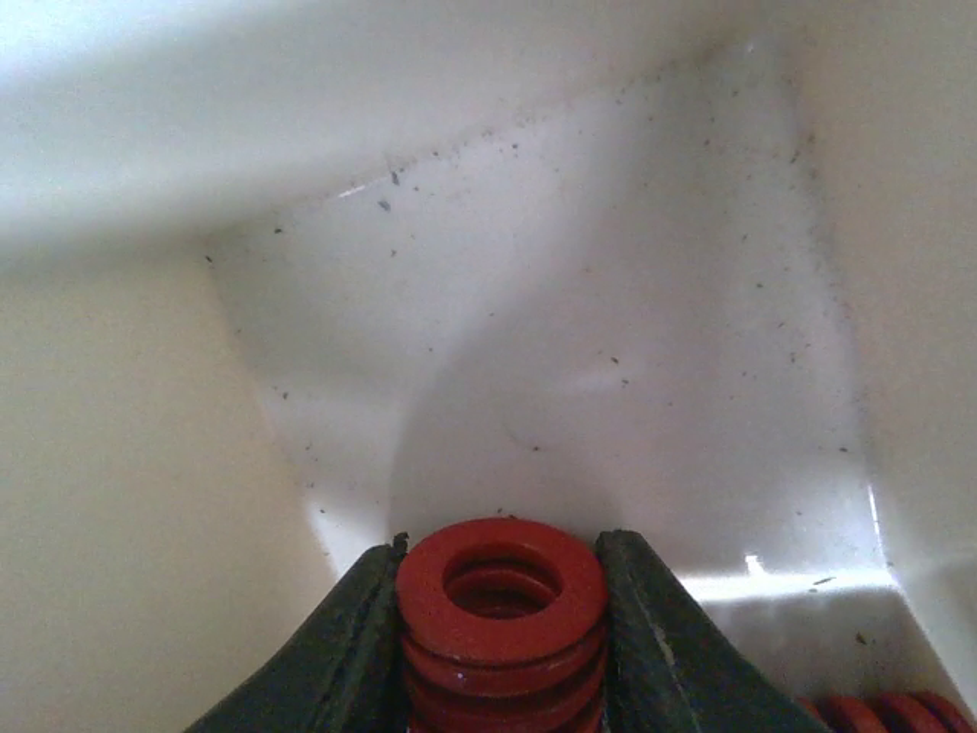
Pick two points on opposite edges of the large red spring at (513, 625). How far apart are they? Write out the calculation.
Actual size ~ 2.6 cm
Edges: (405, 625), (603, 625)
Size in pixels = 603 - 405 = 198 px
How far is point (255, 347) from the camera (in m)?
0.097
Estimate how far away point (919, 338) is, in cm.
7.8
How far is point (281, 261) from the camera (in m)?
0.093
